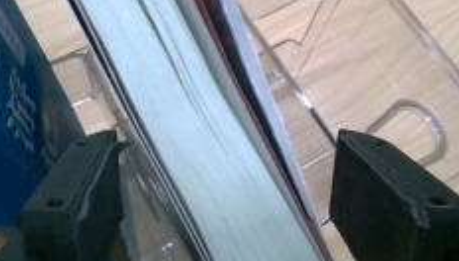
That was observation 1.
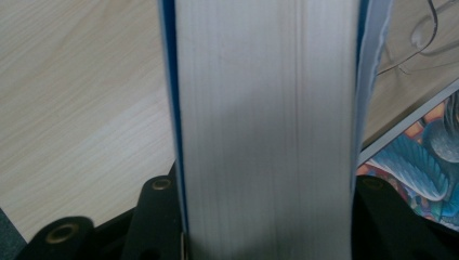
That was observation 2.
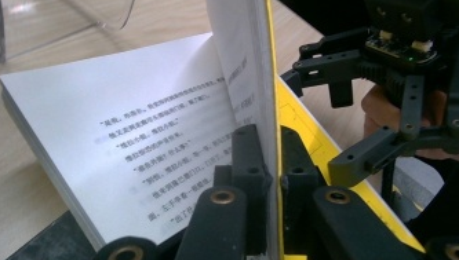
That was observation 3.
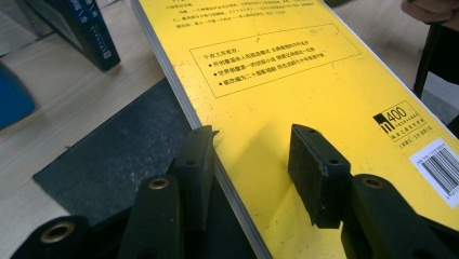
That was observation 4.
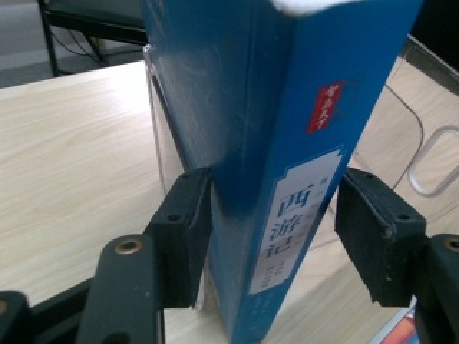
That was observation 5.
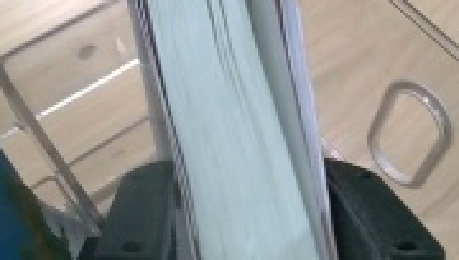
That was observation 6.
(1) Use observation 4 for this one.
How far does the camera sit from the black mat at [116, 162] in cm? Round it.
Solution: About 11 centimeters from the camera.
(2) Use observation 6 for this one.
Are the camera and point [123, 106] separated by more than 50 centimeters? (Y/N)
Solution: N
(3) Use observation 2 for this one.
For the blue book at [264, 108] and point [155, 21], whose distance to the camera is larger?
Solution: point [155, 21]
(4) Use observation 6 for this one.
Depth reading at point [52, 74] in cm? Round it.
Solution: About 25 centimeters.
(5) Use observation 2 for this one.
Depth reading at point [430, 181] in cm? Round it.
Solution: 22 centimeters.
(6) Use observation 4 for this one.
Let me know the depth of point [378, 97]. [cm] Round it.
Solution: Around 15 centimeters.
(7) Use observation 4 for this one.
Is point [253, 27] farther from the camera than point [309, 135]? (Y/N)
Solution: Y
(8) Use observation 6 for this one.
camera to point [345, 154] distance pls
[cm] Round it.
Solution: Looks like 37 centimeters.
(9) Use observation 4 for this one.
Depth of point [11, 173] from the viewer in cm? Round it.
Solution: Maybe 13 centimeters.
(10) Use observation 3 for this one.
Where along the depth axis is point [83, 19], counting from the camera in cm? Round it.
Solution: I'd say 24 centimeters.
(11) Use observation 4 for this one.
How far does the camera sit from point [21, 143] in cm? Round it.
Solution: Roughly 14 centimeters.
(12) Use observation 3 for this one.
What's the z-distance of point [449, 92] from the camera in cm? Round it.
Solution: Looks like 17 centimeters.
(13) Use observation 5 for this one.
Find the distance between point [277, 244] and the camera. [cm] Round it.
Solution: It's roughly 10 centimeters from the lens.
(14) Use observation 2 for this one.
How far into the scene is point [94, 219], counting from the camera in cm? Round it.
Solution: Point [94, 219] sits about 28 centimeters away.
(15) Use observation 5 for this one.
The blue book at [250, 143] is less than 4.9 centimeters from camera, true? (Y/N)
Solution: N
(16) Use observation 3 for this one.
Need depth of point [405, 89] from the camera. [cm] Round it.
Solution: It's roughly 18 centimeters from the lens.
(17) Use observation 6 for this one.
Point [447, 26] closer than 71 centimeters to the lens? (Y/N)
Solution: Y
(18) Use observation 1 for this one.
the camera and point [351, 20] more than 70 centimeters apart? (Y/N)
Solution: N
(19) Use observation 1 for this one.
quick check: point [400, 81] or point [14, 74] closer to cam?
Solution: Closer: point [14, 74]
